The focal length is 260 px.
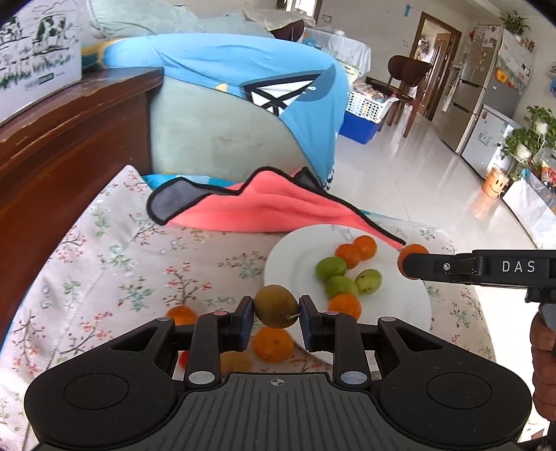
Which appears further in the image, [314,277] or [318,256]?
[318,256]

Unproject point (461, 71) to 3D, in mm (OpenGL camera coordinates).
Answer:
(2319, 2153, -2144)

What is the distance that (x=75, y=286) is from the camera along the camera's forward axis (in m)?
0.212

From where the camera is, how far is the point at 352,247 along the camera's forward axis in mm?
301

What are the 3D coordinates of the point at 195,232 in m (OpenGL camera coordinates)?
(-0.104, 0.010, -0.315)

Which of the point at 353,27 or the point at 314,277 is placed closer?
the point at 314,277

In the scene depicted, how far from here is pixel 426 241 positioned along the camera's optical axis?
0.400 m

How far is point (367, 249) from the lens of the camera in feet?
1.023

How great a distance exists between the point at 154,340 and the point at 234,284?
19.5 centimetres

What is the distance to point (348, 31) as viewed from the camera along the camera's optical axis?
3110 millimetres

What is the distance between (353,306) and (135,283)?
22.4 centimetres

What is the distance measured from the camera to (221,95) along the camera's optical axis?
33.9 cm

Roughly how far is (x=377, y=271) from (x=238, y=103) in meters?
0.303

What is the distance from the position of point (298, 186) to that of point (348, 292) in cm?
16.7

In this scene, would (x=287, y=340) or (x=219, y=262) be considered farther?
(x=219, y=262)

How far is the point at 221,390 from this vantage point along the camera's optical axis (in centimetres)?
5.4

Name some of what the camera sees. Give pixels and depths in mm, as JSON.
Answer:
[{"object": "brownish-green kiwi", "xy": [276, 305], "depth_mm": 142}, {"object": "white plate", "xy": [288, 263], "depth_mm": 293}, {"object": "flowered cloth", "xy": [104, 271], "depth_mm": 244}, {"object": "orange", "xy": [273, 345], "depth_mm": 200}]

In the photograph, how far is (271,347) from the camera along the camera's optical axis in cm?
19.9
